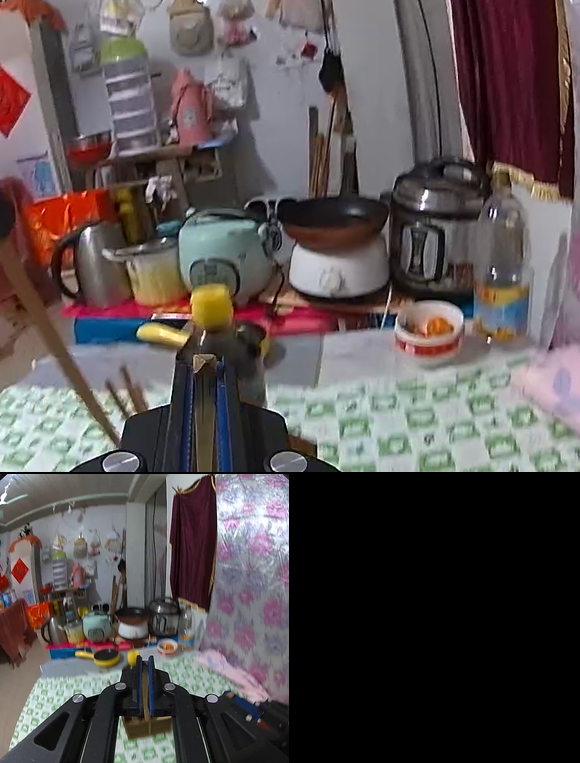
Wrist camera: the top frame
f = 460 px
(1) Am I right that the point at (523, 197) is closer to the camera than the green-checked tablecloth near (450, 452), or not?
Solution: No
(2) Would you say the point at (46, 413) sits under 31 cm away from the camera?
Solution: No
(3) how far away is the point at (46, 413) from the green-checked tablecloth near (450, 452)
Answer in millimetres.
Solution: The distance of the green-checked tablecloth near (450, 452) from the point at (46, 413) is about 616 mm.
